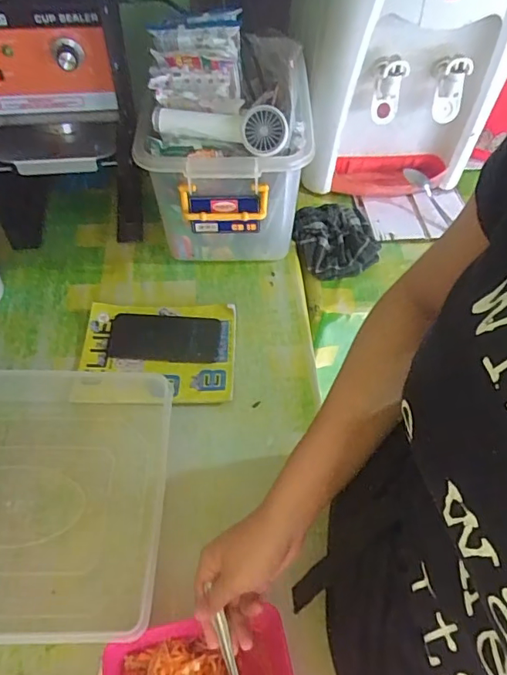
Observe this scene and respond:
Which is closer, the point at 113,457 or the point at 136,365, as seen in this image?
the point at 113,457

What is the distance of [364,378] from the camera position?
43.1 centimetres

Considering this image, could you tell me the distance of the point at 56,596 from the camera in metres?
0.531

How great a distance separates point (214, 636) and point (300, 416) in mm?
291

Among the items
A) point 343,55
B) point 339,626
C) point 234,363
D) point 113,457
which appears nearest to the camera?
point 339,626

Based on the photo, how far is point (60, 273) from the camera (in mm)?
811

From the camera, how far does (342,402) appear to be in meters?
0.431

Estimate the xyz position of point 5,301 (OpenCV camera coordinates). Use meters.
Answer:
(-0.371, -0.054, 0.765)

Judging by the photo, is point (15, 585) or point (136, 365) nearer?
point (15, 585)

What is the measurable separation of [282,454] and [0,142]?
1.958ft

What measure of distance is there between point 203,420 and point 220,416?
0.023 m

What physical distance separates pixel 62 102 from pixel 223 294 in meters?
0.331

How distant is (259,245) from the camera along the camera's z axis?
79.4 cm

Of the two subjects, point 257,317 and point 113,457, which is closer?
point 113,457

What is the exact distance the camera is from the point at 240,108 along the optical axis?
65.4cm

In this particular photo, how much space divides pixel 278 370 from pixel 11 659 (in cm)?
43.2

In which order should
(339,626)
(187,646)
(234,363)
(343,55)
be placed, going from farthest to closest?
1. (343,55)
2. (234,363)
3. (187,646)
4. (339,626)

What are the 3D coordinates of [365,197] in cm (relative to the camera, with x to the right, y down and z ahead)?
(20.8, -26.1, 95.1)

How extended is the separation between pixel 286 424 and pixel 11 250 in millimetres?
527

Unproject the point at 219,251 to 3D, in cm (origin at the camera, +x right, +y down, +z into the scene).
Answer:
(-5.3, -13.4, 79.8)

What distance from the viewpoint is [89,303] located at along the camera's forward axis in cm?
78.3

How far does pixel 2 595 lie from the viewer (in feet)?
1.729

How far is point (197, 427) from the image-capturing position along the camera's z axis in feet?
2.118
